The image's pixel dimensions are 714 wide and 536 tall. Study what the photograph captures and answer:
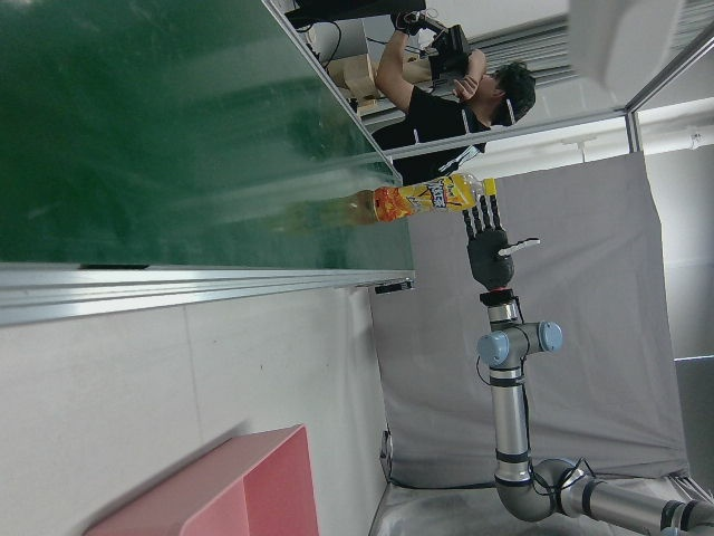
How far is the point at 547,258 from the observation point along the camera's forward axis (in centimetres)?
167.8

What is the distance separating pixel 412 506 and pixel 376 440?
0.700 ft

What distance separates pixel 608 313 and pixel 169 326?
1.448 m

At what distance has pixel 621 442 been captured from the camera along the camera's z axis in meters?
1.635

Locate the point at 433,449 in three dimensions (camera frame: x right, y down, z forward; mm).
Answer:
(255, 626, 1769)

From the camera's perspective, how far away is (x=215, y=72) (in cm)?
34.6

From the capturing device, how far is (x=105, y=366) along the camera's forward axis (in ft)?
1.651

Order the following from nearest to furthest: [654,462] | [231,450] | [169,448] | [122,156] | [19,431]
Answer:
1. [122,156]
2. [19,431]
3. [169,448]
4. [231,450]
5. [654,462]

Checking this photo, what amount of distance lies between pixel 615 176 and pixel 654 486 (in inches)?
37.79

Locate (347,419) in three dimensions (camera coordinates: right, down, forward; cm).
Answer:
(-3.0, 39.0, 132.1)

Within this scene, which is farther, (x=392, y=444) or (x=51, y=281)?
(x=392, y=444)

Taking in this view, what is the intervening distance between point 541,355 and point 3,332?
1570 millimetres

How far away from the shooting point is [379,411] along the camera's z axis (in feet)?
5.652

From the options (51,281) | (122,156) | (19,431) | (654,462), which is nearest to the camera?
(51,281)

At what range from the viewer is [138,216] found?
0.240 m

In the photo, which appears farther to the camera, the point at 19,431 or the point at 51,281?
the point at 19,431

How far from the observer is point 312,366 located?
1.111 meters

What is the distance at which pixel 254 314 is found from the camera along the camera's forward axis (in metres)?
0.857

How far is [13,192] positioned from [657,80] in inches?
62.34

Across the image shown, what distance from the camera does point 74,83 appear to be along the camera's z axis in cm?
20.7

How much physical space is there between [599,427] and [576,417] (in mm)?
77

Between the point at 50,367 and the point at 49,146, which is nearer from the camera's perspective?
the point at 49,146

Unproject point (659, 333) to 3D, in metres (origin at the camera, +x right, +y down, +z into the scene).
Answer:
(0.943, 0.207, 1.610)
